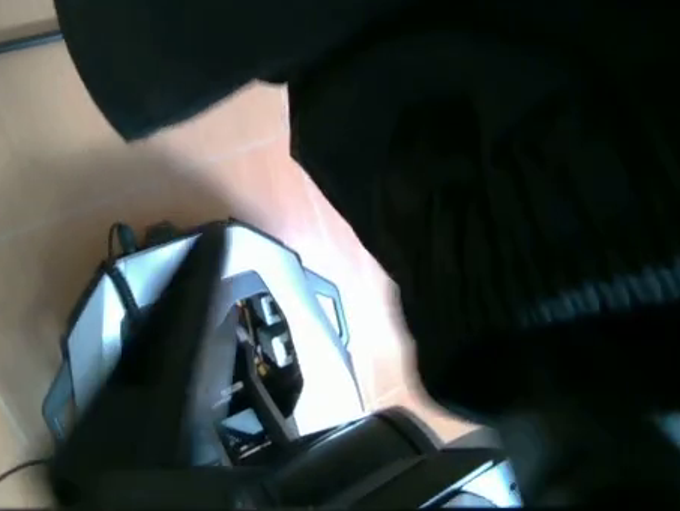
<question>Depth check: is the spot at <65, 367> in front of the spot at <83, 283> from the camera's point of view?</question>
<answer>yep</answer>
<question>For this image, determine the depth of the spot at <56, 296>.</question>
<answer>100.9 centimetres</answer>
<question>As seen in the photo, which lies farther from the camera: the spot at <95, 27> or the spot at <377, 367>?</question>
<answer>the spot at <377, 367></answer>
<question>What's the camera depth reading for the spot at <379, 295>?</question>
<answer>142.1 centimetres</answer>
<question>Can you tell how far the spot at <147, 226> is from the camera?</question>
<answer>108.1 centimetres</answer>
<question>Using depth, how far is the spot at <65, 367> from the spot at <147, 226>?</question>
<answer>36.7 centimetres</answer>
